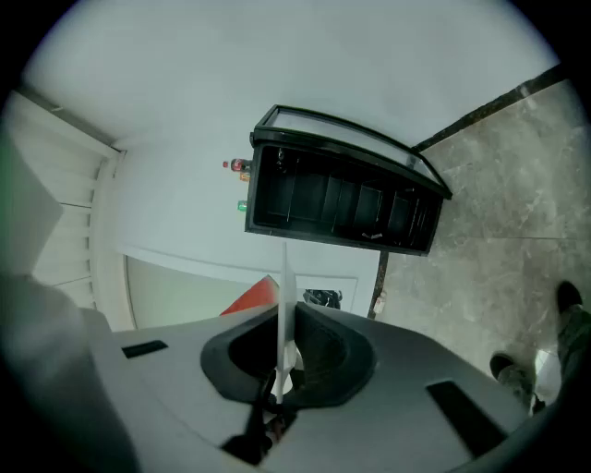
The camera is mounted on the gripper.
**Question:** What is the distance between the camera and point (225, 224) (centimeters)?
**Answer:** Roughly 85.4 centimeters from the viewpoint.

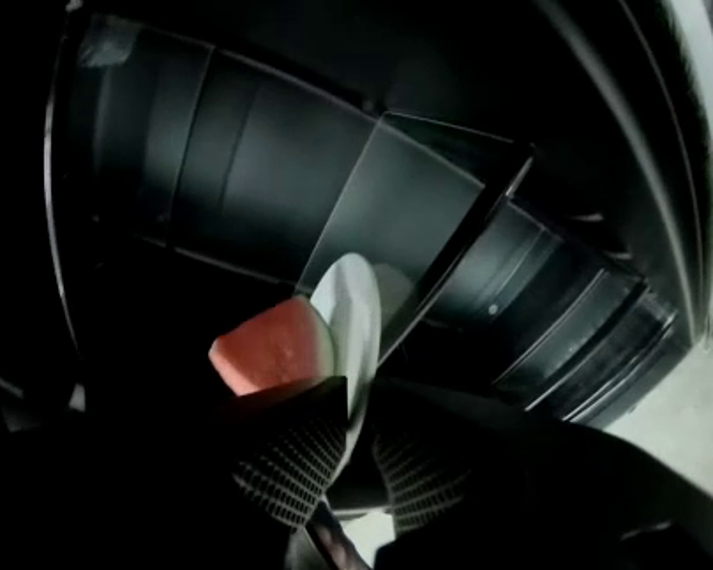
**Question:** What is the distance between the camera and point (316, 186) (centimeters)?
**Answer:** Roughly 31.4 centimeters from the viewpoint.

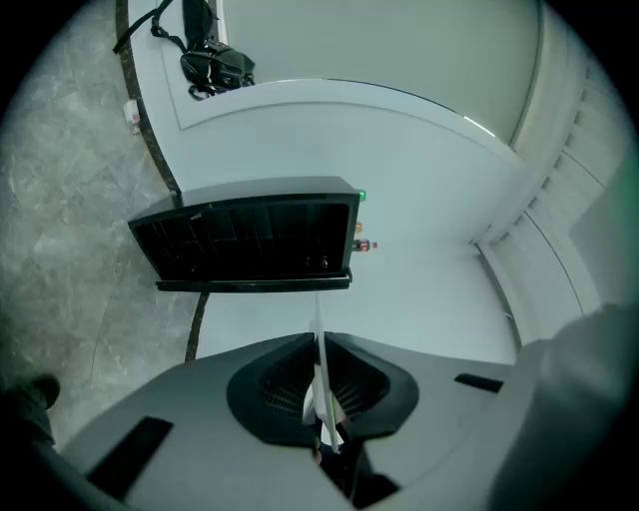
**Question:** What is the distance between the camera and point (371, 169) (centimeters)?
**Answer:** Roughly 69.1 centimeters from the viewpoint.

